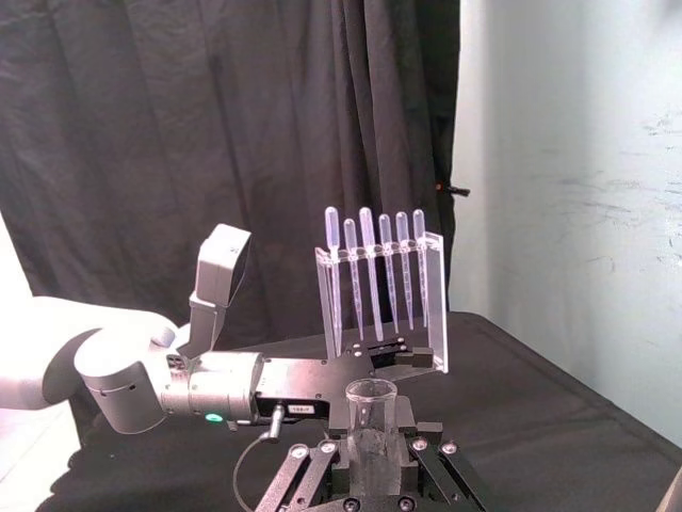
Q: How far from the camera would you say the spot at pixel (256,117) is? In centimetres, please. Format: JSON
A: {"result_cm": 114.2}
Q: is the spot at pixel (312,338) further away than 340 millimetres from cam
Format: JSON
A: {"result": true}
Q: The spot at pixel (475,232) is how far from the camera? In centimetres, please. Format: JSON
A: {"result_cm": 133.0}
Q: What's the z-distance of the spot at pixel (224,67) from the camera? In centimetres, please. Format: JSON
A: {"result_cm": 111.2}
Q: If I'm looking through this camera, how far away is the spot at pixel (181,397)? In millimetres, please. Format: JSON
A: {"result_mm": 341}
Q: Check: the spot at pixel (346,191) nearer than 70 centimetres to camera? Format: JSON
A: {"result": false}
